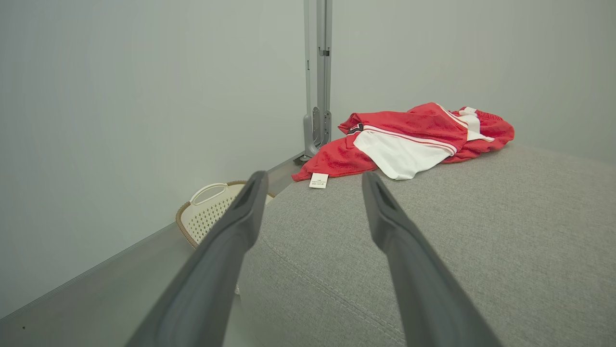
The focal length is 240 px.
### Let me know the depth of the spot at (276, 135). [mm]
Roughly 856mm from the viewpoint.

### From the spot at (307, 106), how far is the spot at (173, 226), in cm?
Best guess: 62.6cm.

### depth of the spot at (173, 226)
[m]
It's 0.646m away.

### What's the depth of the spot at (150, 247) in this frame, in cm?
I'd say 58.9cm.

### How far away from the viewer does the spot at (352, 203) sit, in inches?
I'd say 12.2in.

